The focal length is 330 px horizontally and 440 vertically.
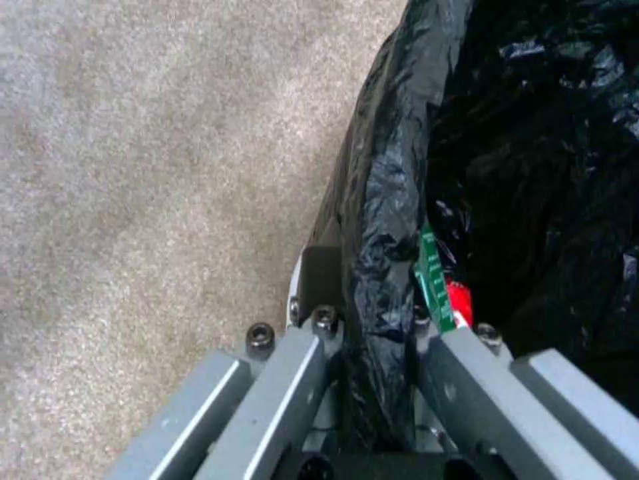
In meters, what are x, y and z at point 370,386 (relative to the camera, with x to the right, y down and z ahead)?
(0.014, 0.030, 0.088)

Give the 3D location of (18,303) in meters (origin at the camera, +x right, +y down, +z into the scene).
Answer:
(-0.242, 0.038, 0.258)

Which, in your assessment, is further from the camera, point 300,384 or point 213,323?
point 213,323

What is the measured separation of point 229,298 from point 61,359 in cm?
13.8

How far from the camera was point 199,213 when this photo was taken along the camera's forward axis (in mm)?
309

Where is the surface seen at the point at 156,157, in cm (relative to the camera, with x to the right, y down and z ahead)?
(-15.3, -5.9, 30.2)

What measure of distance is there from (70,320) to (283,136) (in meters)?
0.229

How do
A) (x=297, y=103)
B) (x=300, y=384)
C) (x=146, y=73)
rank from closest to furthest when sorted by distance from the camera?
(x=300, y=384), (x=146, y=73), (x=297, y=103)

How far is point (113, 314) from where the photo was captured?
27.8 cm

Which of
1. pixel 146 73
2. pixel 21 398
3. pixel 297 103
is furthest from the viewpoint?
pixel 297 103

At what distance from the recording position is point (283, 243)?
333 millimetres

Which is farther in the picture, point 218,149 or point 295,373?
point 218,149

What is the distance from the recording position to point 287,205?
33.9cm

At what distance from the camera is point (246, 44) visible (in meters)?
0.342

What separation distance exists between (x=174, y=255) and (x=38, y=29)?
18.7 cm

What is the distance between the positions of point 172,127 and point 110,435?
210mm

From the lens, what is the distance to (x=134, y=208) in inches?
11.48

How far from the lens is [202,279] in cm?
30.4

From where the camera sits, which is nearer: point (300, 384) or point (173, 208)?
point (300, 384)

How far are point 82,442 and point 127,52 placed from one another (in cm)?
26.0

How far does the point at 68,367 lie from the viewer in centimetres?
26.4

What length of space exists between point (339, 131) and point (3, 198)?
0.306 meters

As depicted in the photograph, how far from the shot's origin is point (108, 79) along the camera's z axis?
11.63 inches
